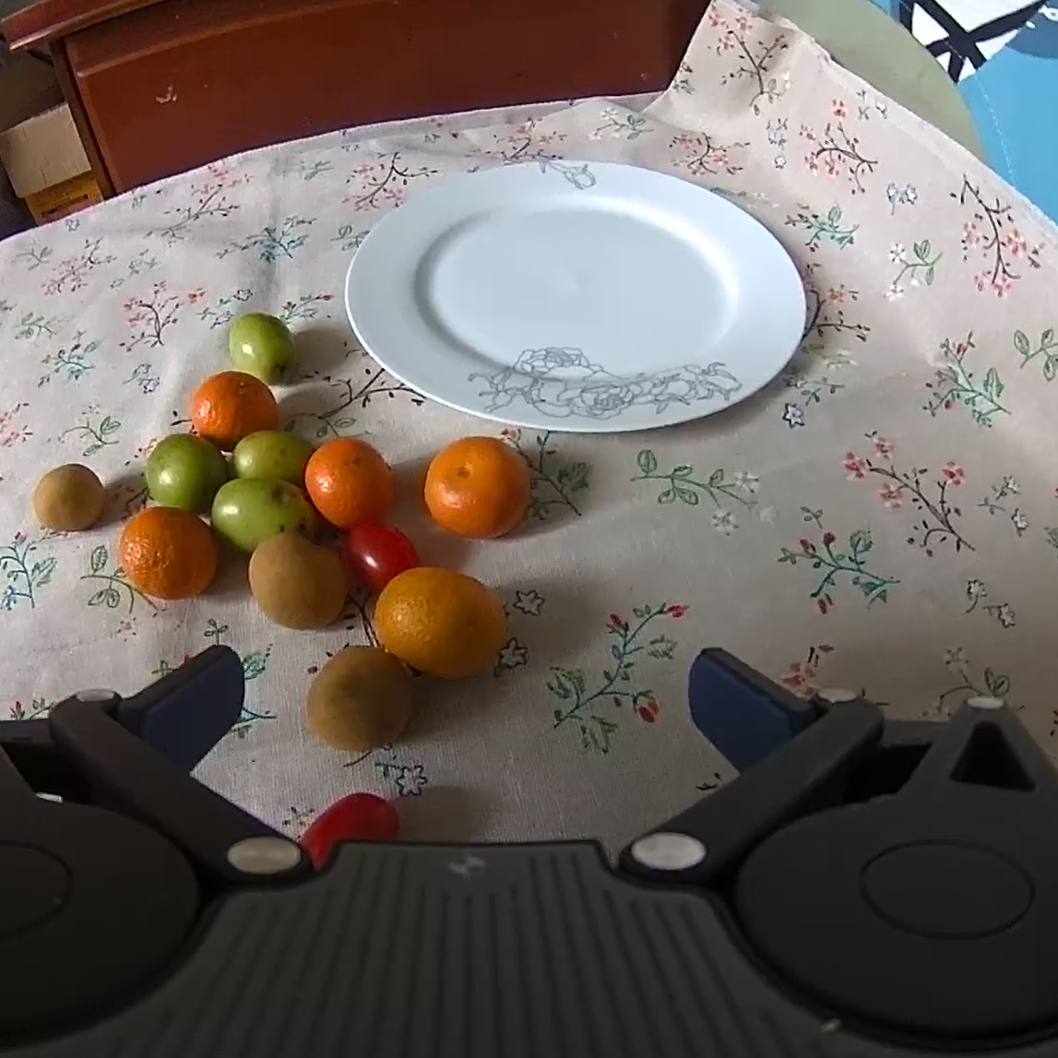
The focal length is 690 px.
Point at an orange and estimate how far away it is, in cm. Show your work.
Pixel: (477, 487)
Edge pixels: (422, 488), (531, 488)
Apparent size = 531 - 422 = 109 px
True size ≈ 3.5 cm
Distance from the camera = focal length * true size / apparent size = 690 * 3.5 / 109 = 22.2 cm
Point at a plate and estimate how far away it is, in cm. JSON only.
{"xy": [771, 305], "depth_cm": 27.1}
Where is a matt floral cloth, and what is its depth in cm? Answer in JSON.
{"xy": [890, 517], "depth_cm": 21.1}
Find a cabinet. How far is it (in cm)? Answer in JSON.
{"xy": [381, 29], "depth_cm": 35.5}
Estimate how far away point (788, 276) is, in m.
0.278
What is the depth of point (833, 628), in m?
0.189
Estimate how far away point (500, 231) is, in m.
0.329
